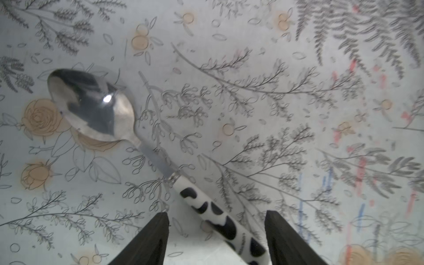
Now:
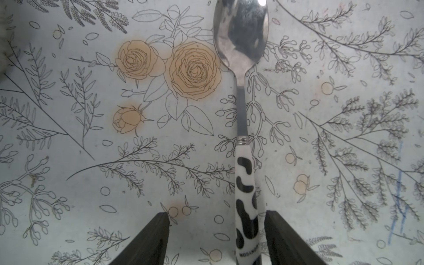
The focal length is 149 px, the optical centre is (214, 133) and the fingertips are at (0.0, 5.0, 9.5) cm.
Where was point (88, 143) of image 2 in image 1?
out of view
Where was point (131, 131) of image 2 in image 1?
[40, 187]
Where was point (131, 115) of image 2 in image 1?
[40, 171]
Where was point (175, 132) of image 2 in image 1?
[83, 184]
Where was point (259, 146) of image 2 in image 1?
[166, 190]
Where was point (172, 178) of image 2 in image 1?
[81, 228]
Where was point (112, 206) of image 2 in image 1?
[22, 262]
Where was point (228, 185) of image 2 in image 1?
[137, 230]
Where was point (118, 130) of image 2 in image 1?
[26, 187]
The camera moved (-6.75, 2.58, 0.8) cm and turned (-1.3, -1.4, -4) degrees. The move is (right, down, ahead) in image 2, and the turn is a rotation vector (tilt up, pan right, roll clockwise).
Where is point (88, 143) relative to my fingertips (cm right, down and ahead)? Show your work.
Match in image 1: out of view, so can't triangulate
Depth ≈ 10.1 cm
Right of the camera = (x − centre x) × depth ÷ focal length = (88 − 214) × 10.1 ÷ 149 = -8.5 cm
Down from the camera = (y − centre y) × depth ÷ focal length = (143 − 133) × 10.1 ÷ 149 = 0.7 cm
From the fingertips = (right, down, depth) − fingertips = (-8.5, 0.7, 10.1) − (0.0, 5.0, 9.5) = (-8.5, -4.3, 0.6) cm
Between the fingers? no
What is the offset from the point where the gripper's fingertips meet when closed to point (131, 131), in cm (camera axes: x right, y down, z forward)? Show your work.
Match in image 1: (40, 187)
Lens distortion: small
Without the rotation = (40, 187) rotated by (1.3, 1.4, 4) degrees = (46, 170)
Disparity in x = 46 − 131 = -85 px
Pixels from centre = 46 − 214 = -168 px
Depth = (focal length × move right − pixels from centre × move ahead) ÷ disparity = (149 × (-6.75) − (-168) × 0.8) ÷ (-85) = (-1005.75 − (-134.4)) ÷ (-85) = -871.35 ÷ (-85) = 10.3 cm
Right of the camera = (x − centre x) × depth ÷ focal length = (131 − 214) × 10.3 ÷ 149 = -5.7 cm
Down from the camera = (y − centre y) × depth ÷ focal length = (131 − 133) × 10.3 ÷ 149 = -0.1 cm
From the fingertips = (right, down, depth) − fingertips = (-5.7, -0.1, 10.3) − (0.0, 5.0, 9.5) = (-5.7, -5.1, 0.8) cm
Between the fingers? no
